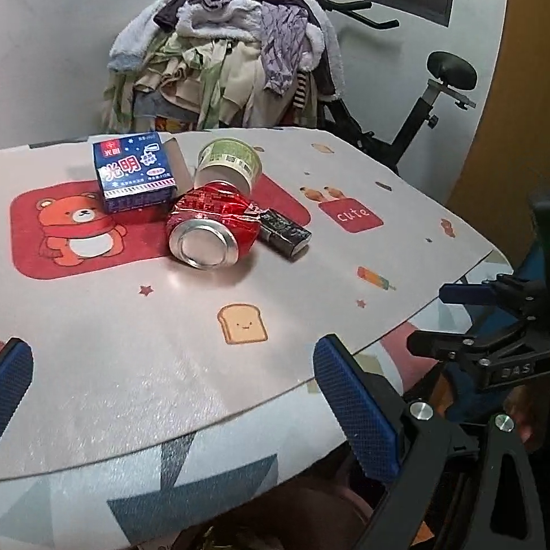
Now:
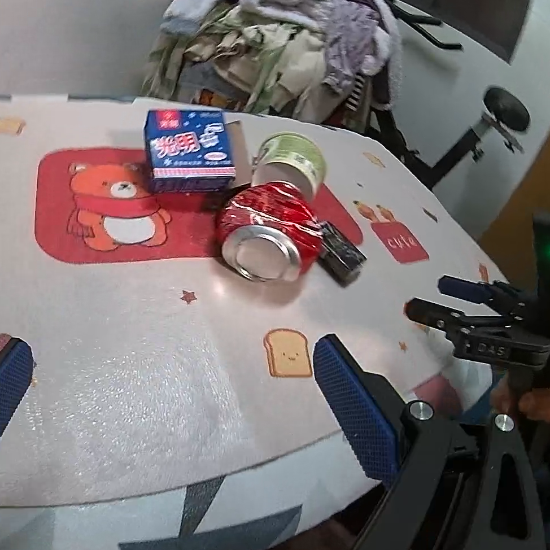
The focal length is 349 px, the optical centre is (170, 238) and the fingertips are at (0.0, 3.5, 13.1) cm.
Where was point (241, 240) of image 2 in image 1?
[181, 234]
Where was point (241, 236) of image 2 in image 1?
[181, 231]
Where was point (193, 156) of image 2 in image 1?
[137, 175]
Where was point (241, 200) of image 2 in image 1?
[183, 204]
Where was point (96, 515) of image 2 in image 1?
[85, 478]
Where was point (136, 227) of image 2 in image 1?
[97, 243]
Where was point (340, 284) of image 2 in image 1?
[288, 260]
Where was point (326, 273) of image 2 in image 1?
[273, 253]
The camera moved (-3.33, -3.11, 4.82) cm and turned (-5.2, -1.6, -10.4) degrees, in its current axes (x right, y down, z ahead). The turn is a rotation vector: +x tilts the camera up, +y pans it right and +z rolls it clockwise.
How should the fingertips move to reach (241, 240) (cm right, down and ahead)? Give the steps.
In image 1: (181, 234)
Lens distortion: small
Without the rotation = (181, 234) rotated by (5.2, 1.6, 10.4) degrees = (194, 205)
Parallax in x = 194 - 241 = -47 px
Pixels from centre = 194 - 170 = 24 px
Depth = (focal length * move right - pixels from centre * move ahead) / parallax = (349 * (-3.33) - 24 * 4.82) / (-47) = (-1162.17 - 115.68) / (-47) = -1277.85 / (-47) = 27.2 cm
Right of the camera = (x - centre x) * depth / focal length = (241 - 170) * 27.2 / 349 = 5.5 cm
Down from the camera = (y - centre y) * depth / focal length = (240 - 238) * 27.2 / 349 = 0.2 cm
From the fingertips = (right, down, depth) - fingertips = (5.5, 0.2, 27.2) - (0.0, 3.5, 13.1) = (5.5, -3.3, 14.1) cm
Between the fingers? no
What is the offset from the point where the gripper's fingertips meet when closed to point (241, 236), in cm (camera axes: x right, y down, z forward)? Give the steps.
In image 1: (181, 231)
Lens distortion: small
Without the rotation = (181, 231) rotated by (5.2, 1.6, 10.4) degrees = (195, 202)
Parallax in x = 195 - 241 = -46 px
Pixels from centre = 195 - 170 = 25 px
Depth = (focal length * move right - pixels from centre * move ahead) / parallax = (349 * (-3.33) - 25 * 4.82) / (-46) = (-1162.17 - 120.5) / (-46) = -1282.67 / (-46) = 27.9 cm
Right of the camera: about 5.8 cm
Down from the camera: about -0.2 cm
From the fingertips = (right, down, depth) - fingertips = (5.8, -0.2, 27.9) - (0.0, 3.5, 13.1) = (5.8, -3.7, 14.8) cm
Between the fingers? no
